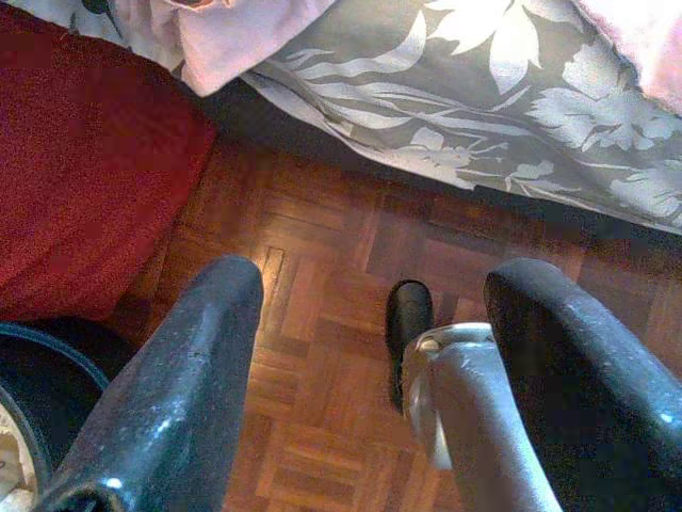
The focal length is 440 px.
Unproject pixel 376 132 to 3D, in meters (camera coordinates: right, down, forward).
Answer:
(0.033, -0.110, 0.390)

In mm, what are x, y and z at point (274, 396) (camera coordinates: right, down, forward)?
(-102, 221, 665)

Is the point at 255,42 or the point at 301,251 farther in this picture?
the point at 301,251

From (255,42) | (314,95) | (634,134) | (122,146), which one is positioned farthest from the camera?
(122,146)

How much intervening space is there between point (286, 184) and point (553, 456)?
2.012 feet

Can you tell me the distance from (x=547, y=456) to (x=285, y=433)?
2.136 ft

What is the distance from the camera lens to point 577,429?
0.216ft

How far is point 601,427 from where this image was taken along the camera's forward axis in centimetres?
6.1

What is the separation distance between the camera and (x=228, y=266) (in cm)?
9.3

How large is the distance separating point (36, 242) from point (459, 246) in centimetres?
53.7

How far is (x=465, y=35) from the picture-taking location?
0.258 m

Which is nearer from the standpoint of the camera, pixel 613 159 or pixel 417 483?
pixel 613 159

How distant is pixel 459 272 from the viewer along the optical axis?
2.160ft

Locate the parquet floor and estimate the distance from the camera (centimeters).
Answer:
(320, 266), 66.0 centimeters

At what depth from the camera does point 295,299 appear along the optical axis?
0.662 meters

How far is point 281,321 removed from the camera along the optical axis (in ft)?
2.174

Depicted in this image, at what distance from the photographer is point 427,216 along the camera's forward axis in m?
0.656
